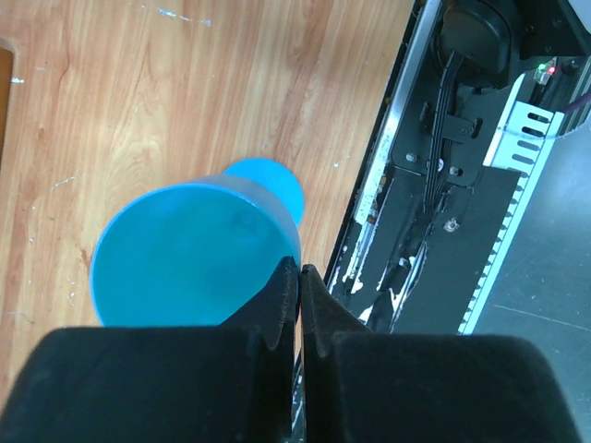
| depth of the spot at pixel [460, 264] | 296 mm |
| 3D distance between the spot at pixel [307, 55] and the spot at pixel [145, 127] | 142 mm |
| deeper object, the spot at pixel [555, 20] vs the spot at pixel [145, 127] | the spot at pixel [145, 127] |
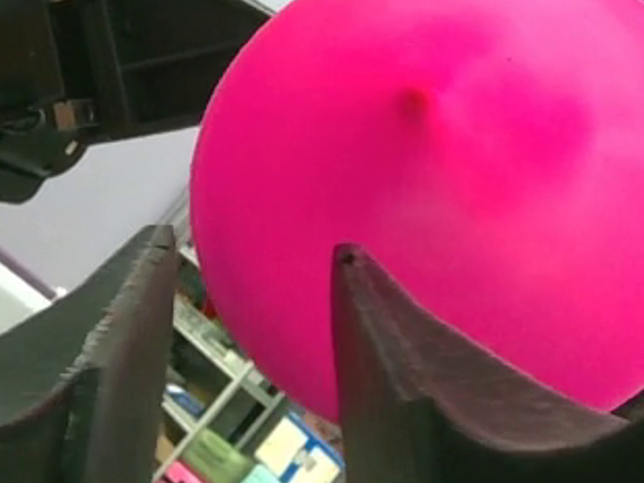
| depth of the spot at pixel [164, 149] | 924 mm |
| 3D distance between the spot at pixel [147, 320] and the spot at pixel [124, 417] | 20 mm |
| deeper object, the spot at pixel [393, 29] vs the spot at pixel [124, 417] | the spot at pixel [393, 29] |
